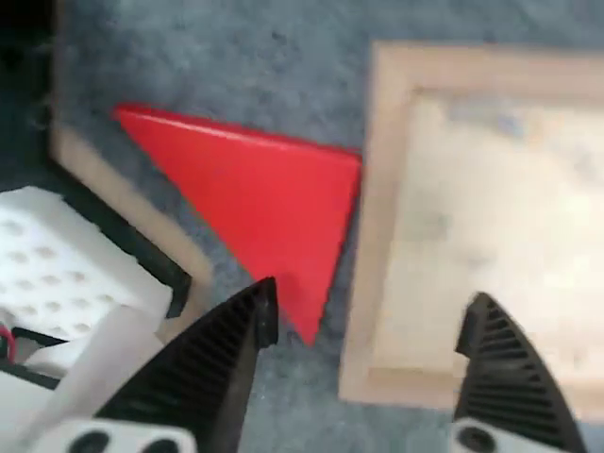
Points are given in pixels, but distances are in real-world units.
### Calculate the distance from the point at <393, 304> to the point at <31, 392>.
11.4 cm

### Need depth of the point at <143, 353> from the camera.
13.1 cm

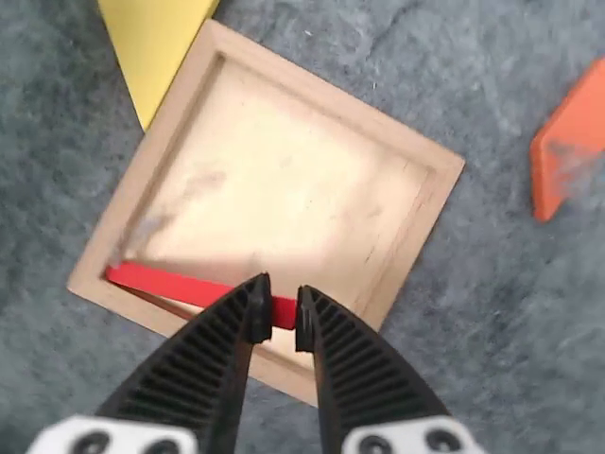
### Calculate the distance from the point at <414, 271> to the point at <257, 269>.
6.9 cm

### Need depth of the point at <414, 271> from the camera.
18.9 cm

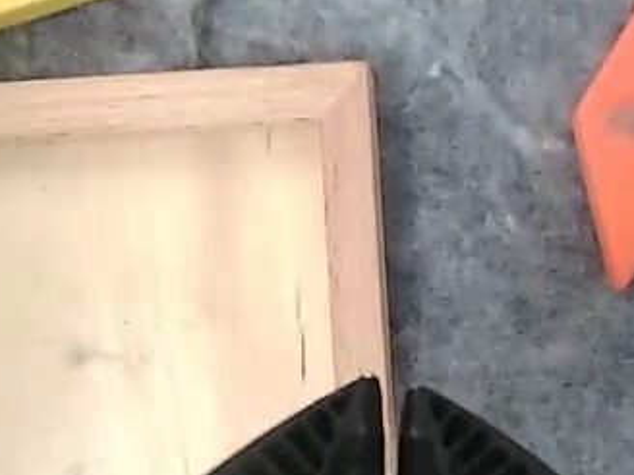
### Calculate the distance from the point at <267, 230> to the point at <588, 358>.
6.8 cm

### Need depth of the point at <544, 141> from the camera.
16.6 cm

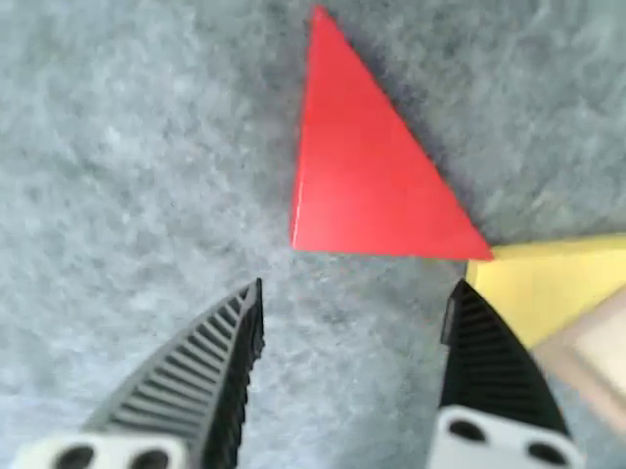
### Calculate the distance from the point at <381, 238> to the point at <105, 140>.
8.5 cm

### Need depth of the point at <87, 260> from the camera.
14.4 cm

